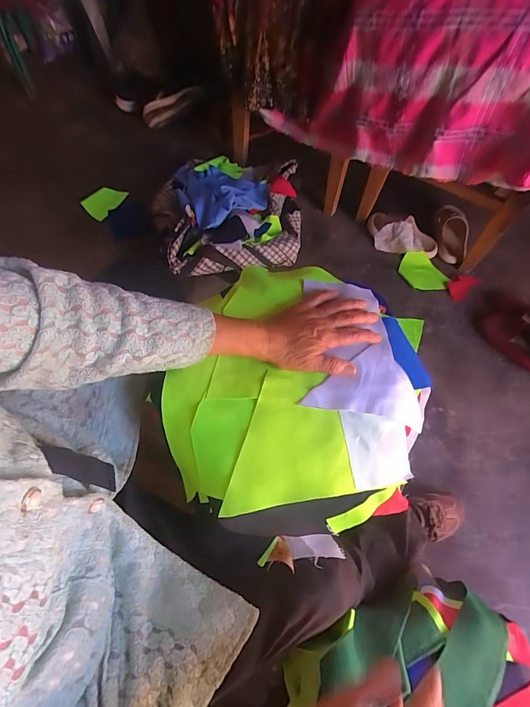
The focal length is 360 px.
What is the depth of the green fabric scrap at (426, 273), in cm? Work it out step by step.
Edges: (407, 252), (442, 290)
Physical size ≈ 15.9 cm
Apparent size = √((442 − 407)² + (290 − 252)²) = 52 px
Distance from the camera = focal length × physical size / apparent size = 360 × 15.9 / 52 = 110.1 cm
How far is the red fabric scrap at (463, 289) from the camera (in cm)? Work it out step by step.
Edges: (474, 276), (452, 299)
Physical size ≈ 9.5 cm
Apparent size = √((474 − 452)² + (299 − 276)²) = 32 px
Distance from the camera = focal length × physical size / apparent size = 360 × 9.5 / 32 = 106.9 cm
